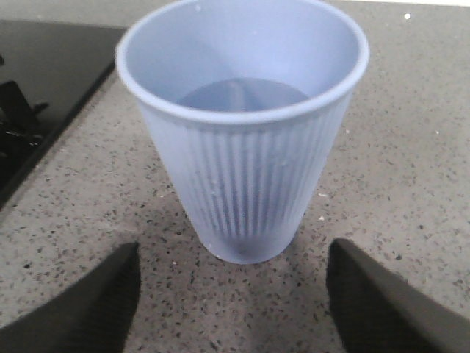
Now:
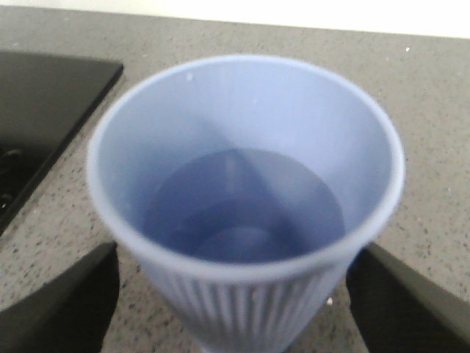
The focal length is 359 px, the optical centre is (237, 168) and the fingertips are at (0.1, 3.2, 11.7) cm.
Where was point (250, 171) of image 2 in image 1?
[251, 98]
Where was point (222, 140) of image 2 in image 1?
[227, 69]
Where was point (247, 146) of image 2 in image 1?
[248, 76]
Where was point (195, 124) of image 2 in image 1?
[203, 52]
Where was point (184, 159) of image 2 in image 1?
[194, 85]
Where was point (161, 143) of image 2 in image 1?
[174, 64]
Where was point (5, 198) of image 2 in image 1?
[37, 138]
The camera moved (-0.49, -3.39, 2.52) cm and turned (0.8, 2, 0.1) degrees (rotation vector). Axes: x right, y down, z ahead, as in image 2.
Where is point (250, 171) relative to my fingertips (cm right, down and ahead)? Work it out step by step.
Same point in image 1: (251, 98)
Lens distortion: small
Without the rotation = (251, 98) rotated by (-0.8, -2, -0.1) degrees = (238, 103)
Shift in y = 103 - 171 = -68 px
Pixels from centre = 103 - 168 = -65 px
Depth = (focal length * move down - pixels from centre * move ahead) / shift = (359 * (-3.39) - (-65) * 2.52) / (-68) = (-1217.01 - (-163.8)) / (-68) = -1053.21 / (-68) = 15.5 cm
Right of the camera = (x - centre x) * depth / focal length = (250 - 237) * 15.5 / 359 = 0.6 cm
Down from the camera = (y - centre y) * depth / focal length = (171 - 168) * 15.5 / 359 = 0.1 cm
Offset = (right, down, depth) - fingertips = (0.6, 0.1, 15.5) - (0.1, 3.2, 11.7) = (0.5, -3.1, 3.8) cm
Between the fingers? no
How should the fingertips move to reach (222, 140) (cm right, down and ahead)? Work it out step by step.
Same point in image 1: (227, 69)
Lens distortion: small
Without the rotation = (227, 69) rotated by (-0.8, -2, -0.1) degrees = (214, 74)
Shift in y = 74 - 140 = -66 px
Pixels from centre = 74 - 168 = -94 px
Depth = (focal length * move down - pixels from centre * move ahead) / shift = (359 * (-3.39) - (-94) * 2.52) / (-66) = (-1217.01 - (-236.88)) / (-66) = -980.13 / (-66) = 14.9 cm
Right of the camera = (x - centre x) * depth / focal length = (222 - 237) * 14.9 / 359 = -0.6 cm
Down from the camera = (y - centre y) * depth / focal length = (140 - 168) * 14.9 / 359 = -1.2 cm
Offset = (right, down, depth) - fingertips = (-0.6, -1.2, 14.9) - (0.1, 3.2, 11.7) = (-0.7, -4.4, 3.2) cm
Between the fingers? no
